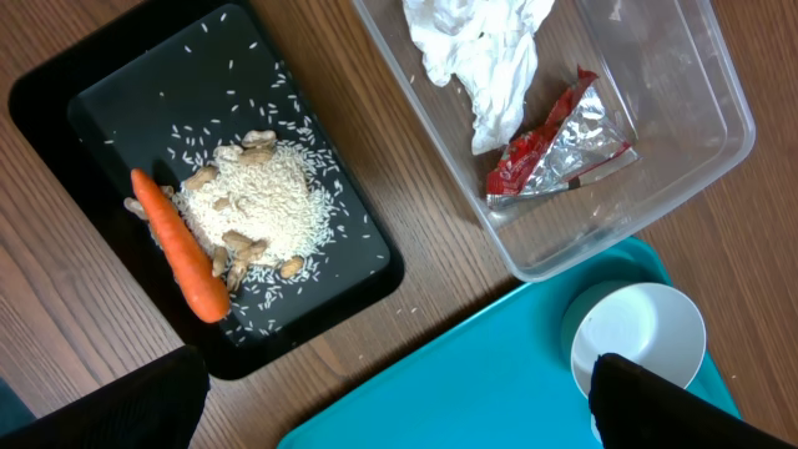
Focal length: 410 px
Does the small cup @ column 632, row 319 appear on the right-hand side relative to the gripper? (yes/no)
=> yes
Does the teal tray @ column 480, row 392 appear on the right-hand side relative to the gripper? (yes/no)
=> yes
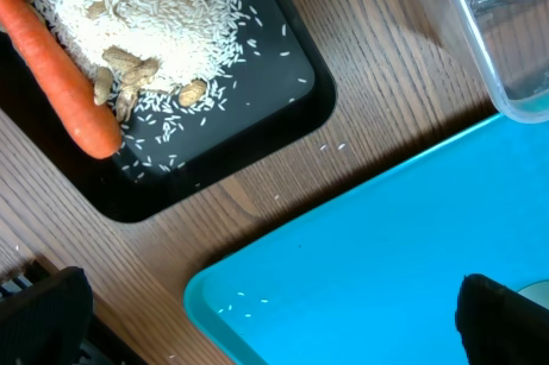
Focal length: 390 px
Does the teal tray @ column 518, row 205 appear on the right-hand side relative to the gripper? (yes/no)
=> yes
Does the carrot @ column 89, row 123 appear on the right-hand side relative to the gripper? (yes/no)
=> no
